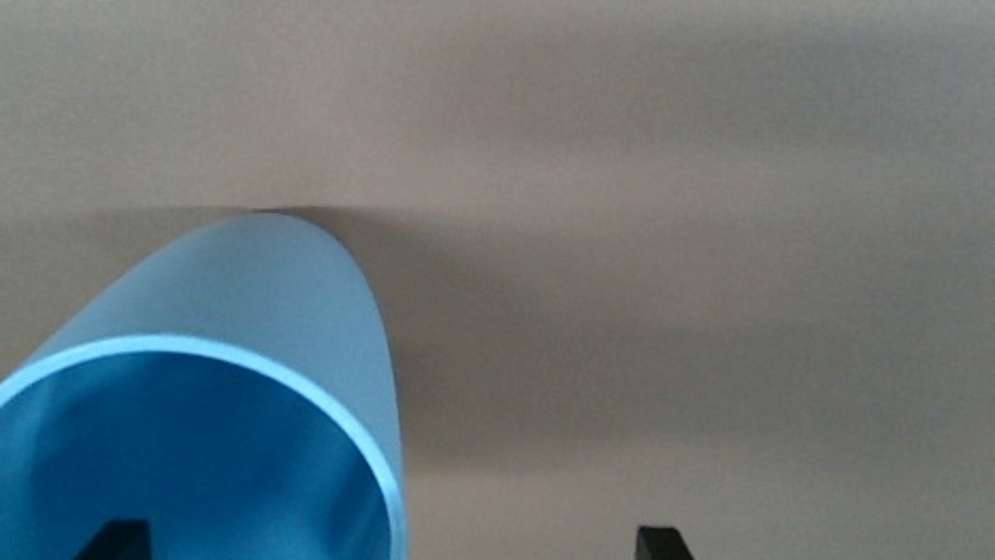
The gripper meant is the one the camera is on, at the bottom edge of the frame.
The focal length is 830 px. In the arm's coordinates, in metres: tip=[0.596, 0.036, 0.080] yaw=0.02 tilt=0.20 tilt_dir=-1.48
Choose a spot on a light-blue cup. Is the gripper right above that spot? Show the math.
Light-blue cup: at (216, 401)
Where the gripper would land: (400, 543)
Error right in the picture ≈ -0.053 m
Error up in the picture ≈ -0.002 m
Picture right, in the arm's axes = (cos(yaw), sin(yaw)) = (cos(0.02), sin(0.02)) = (1.000, 0.020)
Picture up, in the arm's axes = (-sin(yaw), cos(yaw)) = (-0.020, 1.000)
Move = error right × picture right + error up × picture up = -0.053 × (1.000, 0.020) + (-0.002) × (-0.020, 1.000) = (-0.053, -0.003) m
Goal = tip + move = (0.596, 0.036) + (-0.053, -0.003) = (0.543, 0.033) m
Distance to move = √((-0.053)² + (-0.003)²) = 0.053 m
Lined up (within 0.02 m)? 0.053 ≥ 0.02, so no
